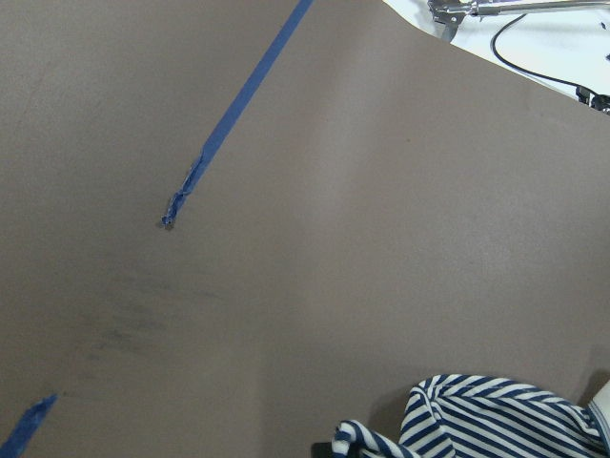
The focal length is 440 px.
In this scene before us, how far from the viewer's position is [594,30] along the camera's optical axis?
59.8cm

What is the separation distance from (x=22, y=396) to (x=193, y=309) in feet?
0.304

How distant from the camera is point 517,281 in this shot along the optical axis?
29.4 cm

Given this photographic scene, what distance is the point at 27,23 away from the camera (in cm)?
31.6

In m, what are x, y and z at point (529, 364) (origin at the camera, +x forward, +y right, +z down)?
(0.272, 0.138, 0.081)

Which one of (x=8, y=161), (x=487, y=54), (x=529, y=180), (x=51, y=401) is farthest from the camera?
(x=487, y=54)

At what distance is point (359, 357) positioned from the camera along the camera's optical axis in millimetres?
257

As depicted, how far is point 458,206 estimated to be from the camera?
12.27 inches

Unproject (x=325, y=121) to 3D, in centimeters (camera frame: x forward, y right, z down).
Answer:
(32.3, 1.5, -8.0)

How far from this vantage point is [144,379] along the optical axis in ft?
0.767

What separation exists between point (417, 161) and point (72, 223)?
232 mm

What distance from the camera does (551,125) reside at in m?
0.359

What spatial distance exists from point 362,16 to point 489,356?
28.5 cm

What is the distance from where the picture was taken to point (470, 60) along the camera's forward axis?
375mm

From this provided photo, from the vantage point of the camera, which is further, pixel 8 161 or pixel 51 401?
pixel 8 161

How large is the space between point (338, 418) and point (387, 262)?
9.9cm

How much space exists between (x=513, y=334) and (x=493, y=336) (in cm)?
1.4

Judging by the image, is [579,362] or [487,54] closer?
[579,362]

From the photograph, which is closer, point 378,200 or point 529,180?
point 378,200

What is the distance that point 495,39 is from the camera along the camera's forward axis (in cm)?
55.4

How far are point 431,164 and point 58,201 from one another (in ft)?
0.815

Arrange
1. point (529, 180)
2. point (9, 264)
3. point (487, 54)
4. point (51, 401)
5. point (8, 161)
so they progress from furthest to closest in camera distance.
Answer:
1. point (487, 54)
2. point (529, 180)
3. point (8, 161)
4. point (9, 264)
5. point (51, 401)

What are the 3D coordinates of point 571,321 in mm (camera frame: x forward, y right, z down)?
(289, 174, 58)
